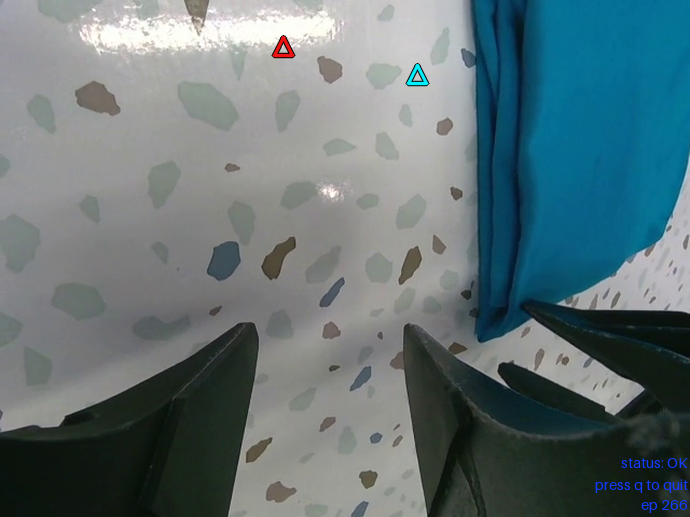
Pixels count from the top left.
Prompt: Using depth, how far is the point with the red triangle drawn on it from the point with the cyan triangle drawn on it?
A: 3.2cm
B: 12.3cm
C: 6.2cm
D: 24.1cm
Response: C

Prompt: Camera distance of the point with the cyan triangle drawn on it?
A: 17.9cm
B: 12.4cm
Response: A

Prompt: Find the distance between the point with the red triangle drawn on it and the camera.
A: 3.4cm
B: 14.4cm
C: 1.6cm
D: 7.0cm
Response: B

